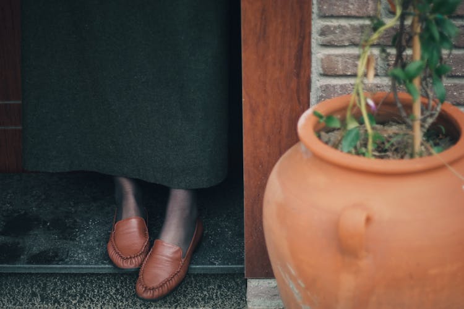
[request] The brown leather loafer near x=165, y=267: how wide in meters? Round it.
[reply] approximately 0.1 m
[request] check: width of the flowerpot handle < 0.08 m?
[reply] yes
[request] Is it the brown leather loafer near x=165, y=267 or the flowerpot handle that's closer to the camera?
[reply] the flowerpot handle
